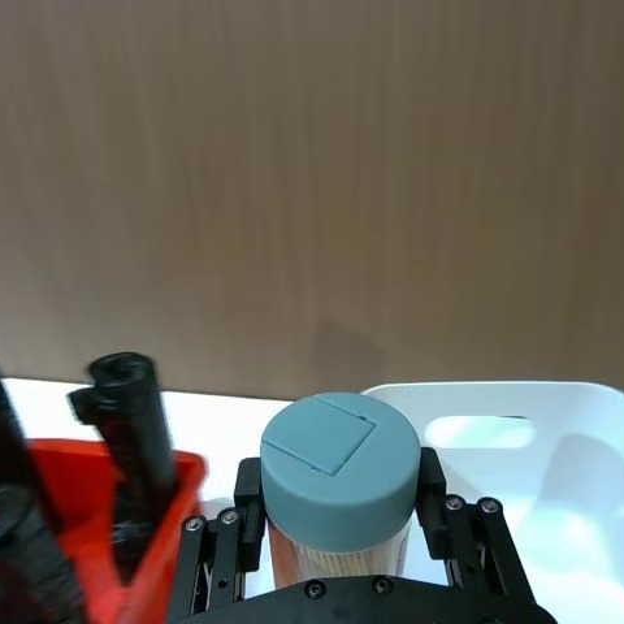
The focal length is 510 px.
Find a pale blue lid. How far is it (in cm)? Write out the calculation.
Location: (338, 451)
Edges: (340, 393), (340, 551)
Apparent span = 551 - 393 = 158 px
Real span ≈ 4.4 cm
Distance = focal length * real span / apparent span = 510 * 4.4 / 158 = 14.2 cm
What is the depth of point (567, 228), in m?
0.410
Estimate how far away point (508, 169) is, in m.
0.397
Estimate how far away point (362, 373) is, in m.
0.518
